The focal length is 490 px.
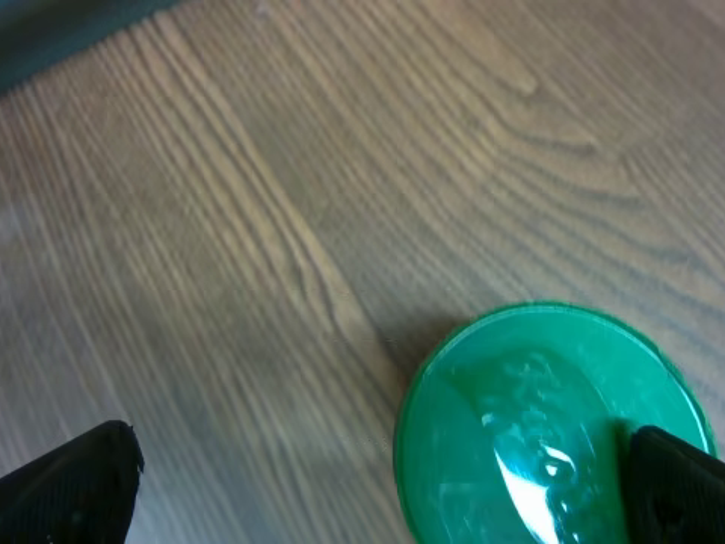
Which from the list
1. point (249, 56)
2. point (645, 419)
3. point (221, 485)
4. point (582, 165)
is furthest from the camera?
point (249, 56)

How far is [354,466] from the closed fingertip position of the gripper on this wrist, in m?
0.092

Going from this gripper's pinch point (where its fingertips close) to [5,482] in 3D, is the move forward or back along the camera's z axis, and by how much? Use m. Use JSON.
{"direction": "back", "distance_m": 0.023}

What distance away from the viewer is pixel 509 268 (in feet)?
0.638

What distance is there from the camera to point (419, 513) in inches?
3.82

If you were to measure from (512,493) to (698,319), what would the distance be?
0.135 meters

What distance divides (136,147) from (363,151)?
0.103 metres

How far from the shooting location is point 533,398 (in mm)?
98

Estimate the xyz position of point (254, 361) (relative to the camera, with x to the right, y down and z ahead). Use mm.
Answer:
(-42, 35, 194)

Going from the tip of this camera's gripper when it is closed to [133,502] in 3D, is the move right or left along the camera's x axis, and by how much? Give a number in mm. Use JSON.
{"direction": "left", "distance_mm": 50}

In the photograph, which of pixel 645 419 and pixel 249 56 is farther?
pixel 249 56

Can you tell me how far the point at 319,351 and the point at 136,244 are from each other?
0.302ft

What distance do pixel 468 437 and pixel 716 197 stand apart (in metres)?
0.172

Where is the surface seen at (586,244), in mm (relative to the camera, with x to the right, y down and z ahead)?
(92, -11, 194)

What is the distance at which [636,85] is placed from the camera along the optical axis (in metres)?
0.213

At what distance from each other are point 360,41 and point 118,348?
0.173 metres

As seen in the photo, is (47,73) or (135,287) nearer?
(135,287)

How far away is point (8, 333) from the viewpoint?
0.681 ft

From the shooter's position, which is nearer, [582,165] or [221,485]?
[221,485]

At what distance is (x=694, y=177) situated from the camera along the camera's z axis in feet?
0.649

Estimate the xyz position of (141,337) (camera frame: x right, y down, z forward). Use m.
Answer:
(-0.088, 0.026, 0.201)

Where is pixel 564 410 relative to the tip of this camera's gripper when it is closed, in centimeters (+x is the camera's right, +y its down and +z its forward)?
(3.5, -0.6, 0.2)

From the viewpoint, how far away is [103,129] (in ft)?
0.759

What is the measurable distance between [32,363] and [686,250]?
0.267 m

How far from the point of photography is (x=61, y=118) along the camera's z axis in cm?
23.6

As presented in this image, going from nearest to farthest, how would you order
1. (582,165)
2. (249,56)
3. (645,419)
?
(645,419) < (582,165) < (249,56)

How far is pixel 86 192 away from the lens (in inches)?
8.77
